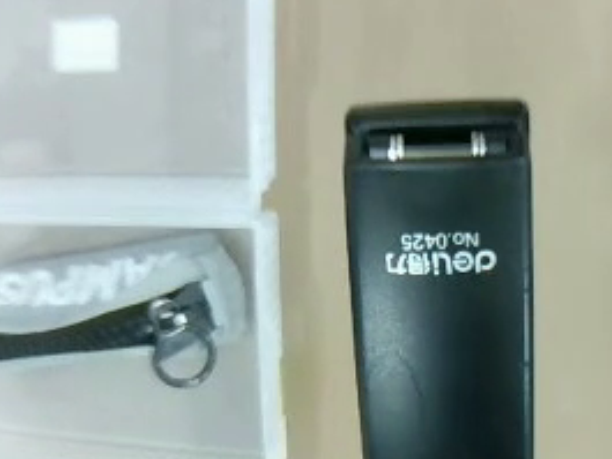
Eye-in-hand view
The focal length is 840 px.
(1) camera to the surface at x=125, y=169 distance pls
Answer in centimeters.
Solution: 58.3 cm
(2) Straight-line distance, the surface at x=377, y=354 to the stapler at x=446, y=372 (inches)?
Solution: 0.4 in
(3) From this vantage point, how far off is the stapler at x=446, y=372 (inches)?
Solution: 4.5 in
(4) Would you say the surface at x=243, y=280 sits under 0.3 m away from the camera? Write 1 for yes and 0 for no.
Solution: 0
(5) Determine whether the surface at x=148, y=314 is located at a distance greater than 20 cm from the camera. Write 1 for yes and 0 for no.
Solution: 1
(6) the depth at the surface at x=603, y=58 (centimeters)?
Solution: 49.8 cm
